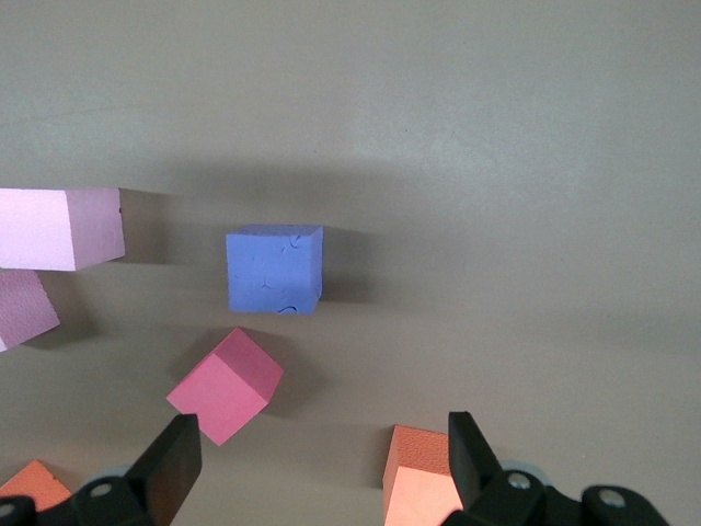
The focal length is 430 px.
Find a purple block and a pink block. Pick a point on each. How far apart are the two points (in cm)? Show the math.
Purple block: at (27, 315), depth: about 35.9 cm
Pink block: at (232, 384), depth: about 33.0 cm
Offset across the image: about 19.1 cm
Depth offset = 35.9 - 33.0 = 2.9 cm
Straight-line distance = sqrt(offset across the image^2 + depth offset^2) = sqrt(19.1^2 + 2.9^2) = 19.3 cm
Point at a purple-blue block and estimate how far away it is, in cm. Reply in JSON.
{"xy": [274, 258], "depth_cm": 30.6}
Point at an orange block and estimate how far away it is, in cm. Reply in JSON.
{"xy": [422, 498], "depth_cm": 34.2}
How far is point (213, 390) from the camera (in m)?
0.331
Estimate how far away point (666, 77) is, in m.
0.319
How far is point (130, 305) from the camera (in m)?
0.383
